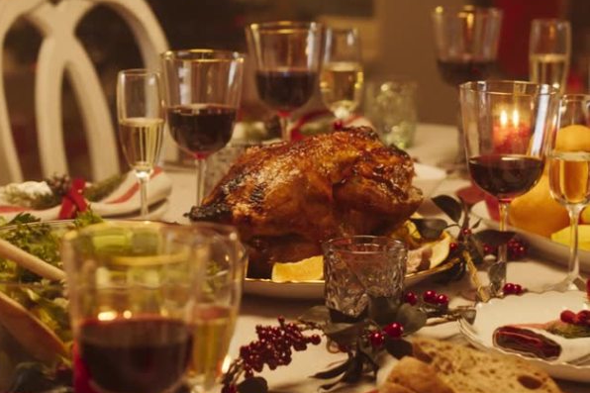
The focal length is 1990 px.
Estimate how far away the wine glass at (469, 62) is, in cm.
254.3
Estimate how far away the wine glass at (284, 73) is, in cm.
230.3
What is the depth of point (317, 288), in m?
1.838
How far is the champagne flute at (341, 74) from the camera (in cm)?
249.4
